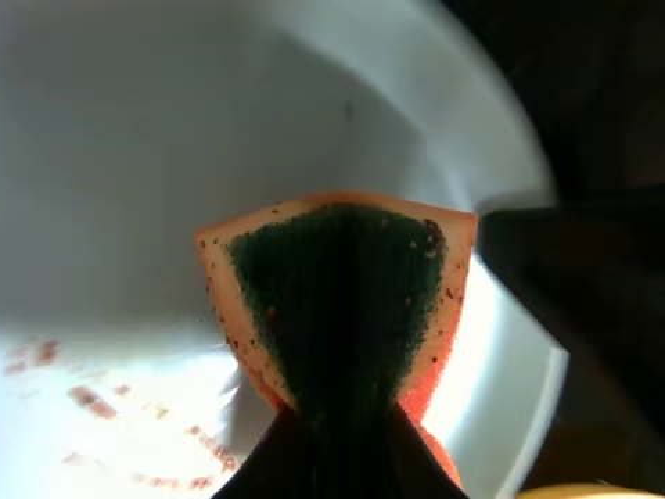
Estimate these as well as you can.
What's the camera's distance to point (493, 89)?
roughly 11.1 cm
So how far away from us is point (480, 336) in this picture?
roughly 13.1 cm
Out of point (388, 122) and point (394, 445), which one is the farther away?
point (388, 122)
